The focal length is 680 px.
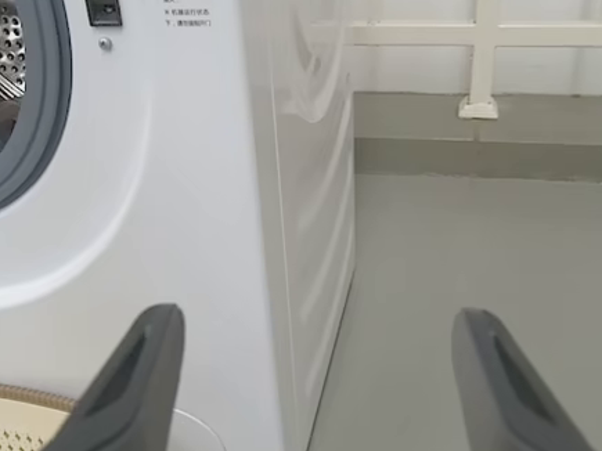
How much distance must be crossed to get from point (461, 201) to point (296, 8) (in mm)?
688

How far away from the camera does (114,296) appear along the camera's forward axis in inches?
20.25

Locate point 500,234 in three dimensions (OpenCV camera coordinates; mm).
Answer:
(301, 14, 1031)

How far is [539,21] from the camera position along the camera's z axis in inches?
46.85

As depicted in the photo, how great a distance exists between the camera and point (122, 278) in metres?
0.50

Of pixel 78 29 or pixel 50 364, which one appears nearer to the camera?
pixel 78 29

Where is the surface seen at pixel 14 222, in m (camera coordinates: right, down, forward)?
(-0.221, -0.003, 0.524)

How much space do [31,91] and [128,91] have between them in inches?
2.76

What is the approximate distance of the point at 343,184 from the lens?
787mm

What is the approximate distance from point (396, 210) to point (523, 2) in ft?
1.44

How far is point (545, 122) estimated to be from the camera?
122.0 cm

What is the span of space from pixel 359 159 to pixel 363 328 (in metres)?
0.45

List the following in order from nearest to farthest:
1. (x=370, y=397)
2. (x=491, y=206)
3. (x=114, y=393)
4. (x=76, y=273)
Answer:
(x=114, y=393)
(x=76, y=273)
(x=370, y=397)
(x=491, y=206)

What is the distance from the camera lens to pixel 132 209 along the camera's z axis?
47.0cm

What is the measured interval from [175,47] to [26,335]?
0.29m

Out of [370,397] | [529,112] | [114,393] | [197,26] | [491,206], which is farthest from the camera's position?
[529,112]

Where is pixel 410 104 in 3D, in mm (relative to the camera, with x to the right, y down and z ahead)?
(210, -231, 1301)

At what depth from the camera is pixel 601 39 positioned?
1151mm

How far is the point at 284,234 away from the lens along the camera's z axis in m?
0.51

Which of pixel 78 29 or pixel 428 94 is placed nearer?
pixel 78 29

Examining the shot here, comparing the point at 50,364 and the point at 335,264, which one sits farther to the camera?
the point at 335,264

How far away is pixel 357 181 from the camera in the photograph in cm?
121.9

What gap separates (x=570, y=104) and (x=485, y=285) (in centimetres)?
55.0
